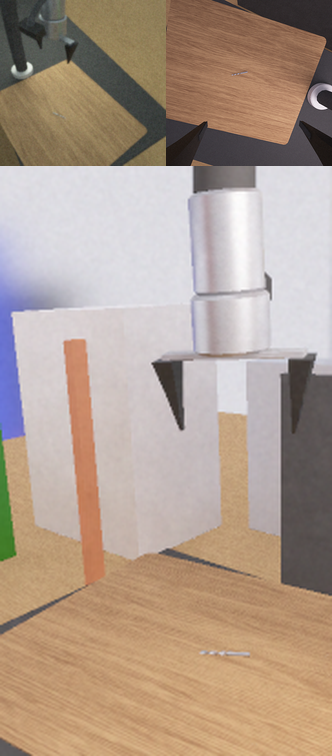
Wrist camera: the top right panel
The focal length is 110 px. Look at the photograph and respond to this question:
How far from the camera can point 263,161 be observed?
1.411 ft

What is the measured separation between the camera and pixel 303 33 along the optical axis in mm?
347

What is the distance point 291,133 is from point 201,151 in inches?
13.52

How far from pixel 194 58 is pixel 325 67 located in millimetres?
432

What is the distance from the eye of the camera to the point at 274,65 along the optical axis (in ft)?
1.186

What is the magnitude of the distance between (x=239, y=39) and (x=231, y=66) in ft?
0.287

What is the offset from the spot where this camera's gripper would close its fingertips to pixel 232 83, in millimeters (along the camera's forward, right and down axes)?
(246, -59, -44)

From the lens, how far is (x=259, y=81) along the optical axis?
0.369 meters

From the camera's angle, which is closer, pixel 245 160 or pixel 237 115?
pixel 237 115

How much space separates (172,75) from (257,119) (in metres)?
0.318

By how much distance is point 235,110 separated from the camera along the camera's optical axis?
38.5 centimetres

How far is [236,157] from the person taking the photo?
42.2cm

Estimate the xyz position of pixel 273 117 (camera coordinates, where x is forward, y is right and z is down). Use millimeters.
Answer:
(395, 87, 123)

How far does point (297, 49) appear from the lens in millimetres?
355

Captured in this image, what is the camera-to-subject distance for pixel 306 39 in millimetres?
350

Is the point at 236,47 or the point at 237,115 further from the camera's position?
the point at 237,115

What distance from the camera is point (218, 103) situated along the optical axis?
1.239 ft

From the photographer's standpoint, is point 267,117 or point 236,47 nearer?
point 236,47

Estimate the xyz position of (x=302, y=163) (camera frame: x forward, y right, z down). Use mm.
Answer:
(439, 215, 320)

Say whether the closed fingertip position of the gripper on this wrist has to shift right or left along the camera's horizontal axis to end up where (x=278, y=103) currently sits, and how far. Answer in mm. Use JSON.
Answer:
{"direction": "right", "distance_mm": 97}

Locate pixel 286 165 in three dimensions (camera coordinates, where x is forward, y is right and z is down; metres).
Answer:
(0.437, 0.149, 0.327)

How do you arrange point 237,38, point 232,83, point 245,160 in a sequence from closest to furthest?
point 237,38
point 232,83
point 245,160

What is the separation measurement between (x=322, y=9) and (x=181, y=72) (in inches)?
32.74

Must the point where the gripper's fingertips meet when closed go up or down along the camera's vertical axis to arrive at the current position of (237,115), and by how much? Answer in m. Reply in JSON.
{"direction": "down", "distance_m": 0.071}

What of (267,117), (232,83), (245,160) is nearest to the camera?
(232,83)

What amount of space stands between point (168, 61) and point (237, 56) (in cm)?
21.7

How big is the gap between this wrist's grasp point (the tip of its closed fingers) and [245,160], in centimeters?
39.8
